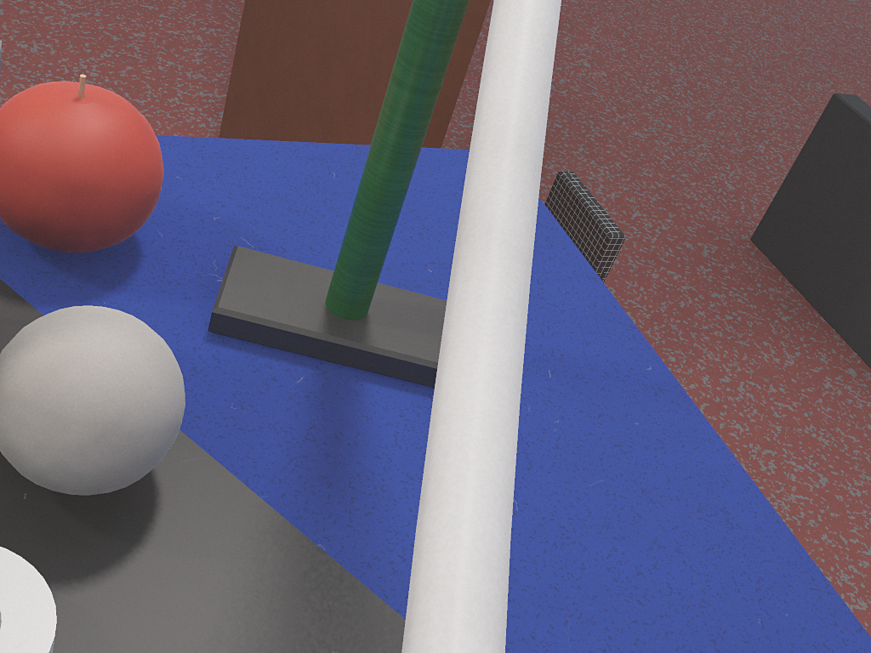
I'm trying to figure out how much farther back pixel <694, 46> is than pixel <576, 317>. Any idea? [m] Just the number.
3.051
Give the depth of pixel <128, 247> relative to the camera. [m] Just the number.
0.508
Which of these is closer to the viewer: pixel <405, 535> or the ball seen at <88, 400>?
ball seen at <88, 400>
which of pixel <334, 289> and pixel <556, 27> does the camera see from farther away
pixel <334, 289>
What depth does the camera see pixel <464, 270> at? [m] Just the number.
0.163
